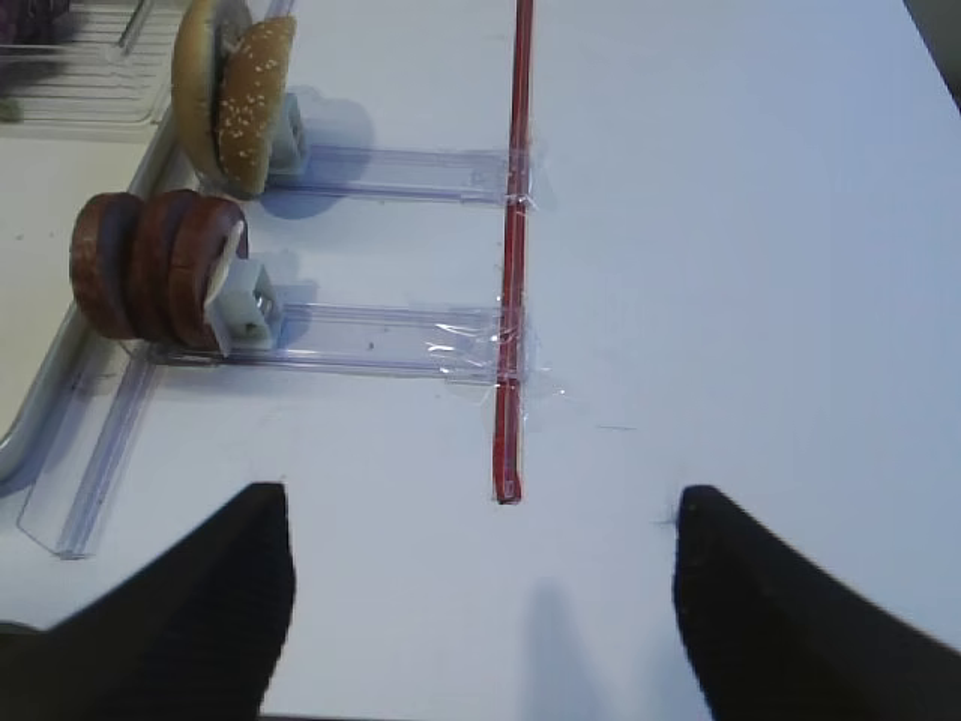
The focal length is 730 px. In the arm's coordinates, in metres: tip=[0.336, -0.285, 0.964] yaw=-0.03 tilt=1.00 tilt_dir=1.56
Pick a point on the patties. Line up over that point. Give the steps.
Patties: pixel (152, 265)
Going straight down, the gripper lands at: (492, 708)
Gap right in the picture ≈ -0.128 m
Gap up in the picture ≈ 0.143 m
Picture right, in the arm's axes = (cos(yaw), sin(yaw)) = (cos(-0.03), sin(-0.03)) = (1.000, -0.030)
Picture up, in the arm's axes = (-sin(yaw), cos(yaw)) = (0.030, 1.000)
Move = gap right * picture right + gap up * picture up = -0.128 * (1.000, -0.030) + 0.143 * (0.030, 1.000) = (-0.124, 0.147) m
Goal = tip + move = (0.336, -0.285) + (-0.124, 0.147) = (0.212, -0.138) m
Distance to move = sqrt((-0.124)^2 + 0.147^2) = 0.192 m
Lined up before moving (within 0.02 m)? 0.192 >= 0.02, so no
